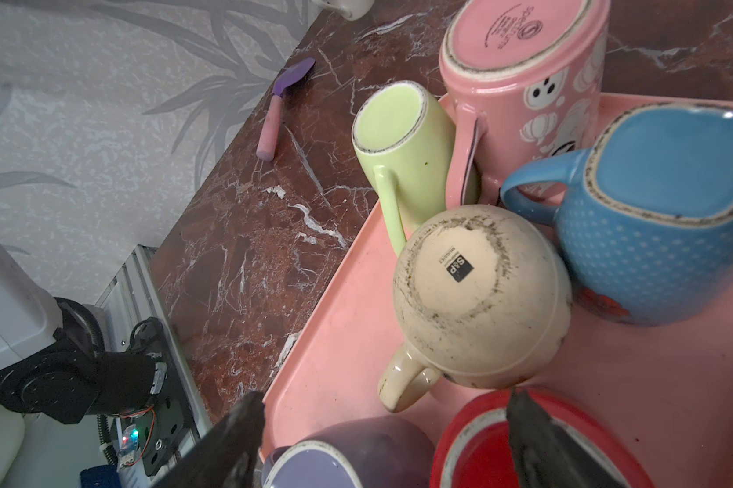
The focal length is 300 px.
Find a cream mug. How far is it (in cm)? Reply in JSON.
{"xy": [482, 286], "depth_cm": 14.3}
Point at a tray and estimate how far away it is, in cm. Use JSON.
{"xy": [681, 385], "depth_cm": 15.9}
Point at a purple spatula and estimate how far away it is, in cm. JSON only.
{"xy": [292, 76], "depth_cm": 49.3}
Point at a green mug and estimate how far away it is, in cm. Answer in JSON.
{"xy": [403, 129], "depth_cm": 19.0}
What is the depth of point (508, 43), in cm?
15.9
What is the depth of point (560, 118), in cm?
16.4
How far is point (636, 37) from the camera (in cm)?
24.7
